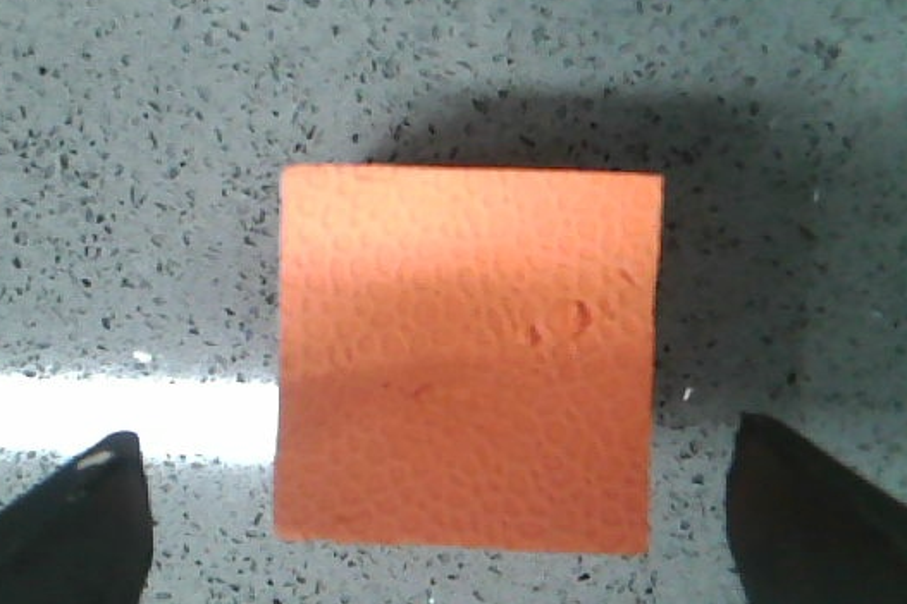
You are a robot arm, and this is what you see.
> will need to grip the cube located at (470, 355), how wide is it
roughly 5.9 centimeters
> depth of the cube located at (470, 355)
roughly 13.3 centimeters
